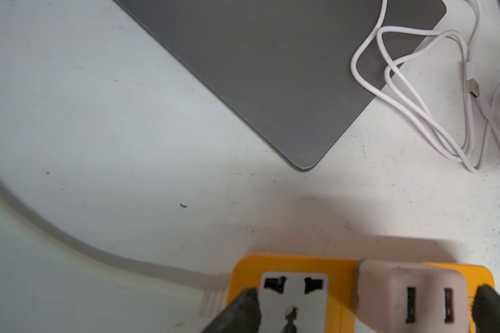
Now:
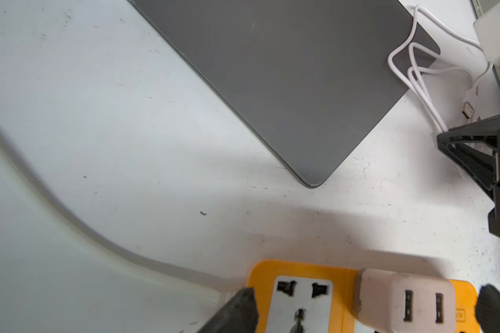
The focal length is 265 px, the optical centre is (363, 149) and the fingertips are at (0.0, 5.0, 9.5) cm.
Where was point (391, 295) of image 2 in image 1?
[391, 294]
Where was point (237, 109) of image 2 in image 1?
[214, 87]
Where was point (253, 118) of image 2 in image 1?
[232, 96]
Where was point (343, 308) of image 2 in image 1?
[341, 304]
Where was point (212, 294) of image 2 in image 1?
[195, 294]
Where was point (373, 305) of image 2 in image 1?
[371, 304]
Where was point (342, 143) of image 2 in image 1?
[336, 120]
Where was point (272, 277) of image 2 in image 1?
[258, 273]
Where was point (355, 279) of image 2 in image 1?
[353, 272]
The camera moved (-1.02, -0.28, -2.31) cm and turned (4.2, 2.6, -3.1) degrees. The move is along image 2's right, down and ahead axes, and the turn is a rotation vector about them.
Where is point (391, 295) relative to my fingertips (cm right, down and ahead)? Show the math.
Same point in image 1: (391, 294)
Lens distortion: small
With the camera's turn undone = (391, 294) rotated by (-4.2, -2.6, 3.1) degrees = (371, 321)
Shift in y = 321 − 295 = 26 px
Pixels from centre = 321 − 149 = 172 px
Depth = (focal length × move down − pixels from centre × move ahead) ÷ shift = (265 × (-0.28) − 172 × (-2.31)) ÷ 26 = (-74.2 − (-397.32)) ÷ 26 = 323.12 ÷ 26 = 12.4 cm
Right of the camera ≈ 1.4 cm
Down from the camera ≈ 6.4 cm
From the fingertips = (right, down, depth) − fingertips = (1.4, 6.4, 12.4) − (0.0, 5.0, 9.5) = (1.4, 1.4, 2.9) cm
Would the fingertips close on that exact spot? no
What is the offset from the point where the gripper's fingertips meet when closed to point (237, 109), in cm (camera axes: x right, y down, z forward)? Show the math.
Same point in image 1: (214, 87)
Lens distortion: small
With the camera's turn undone = (214, 87) rotated by (-4.2, -2.6, 3.1) degrees = (203, 97)
Shift in x = 203 − 237 = -34 px
Pixels from centre = 203 − 363 = -160 px
Depth = (focal length × move right − pixels from centre × move ahead) ÷ shift = (265 × (-1.02) − (-160) × (-2.31)) ÷ (-34) = (-270.3 − 369.6) ÷ (-34) = -639.9 ÷ (-34) = 18.8 cm
Right of the camera ≈ -8.9 cm
Down from the camera ≈ -2.6 cm
From the fingertips = (right, down, depth) − fingertips = (-8.9, -2.6, 18.8) − (0.0, 5.0, 9.5) = (-8.9, -7.6, 9.3) cm
Would the fingertips close on that exact spot? no
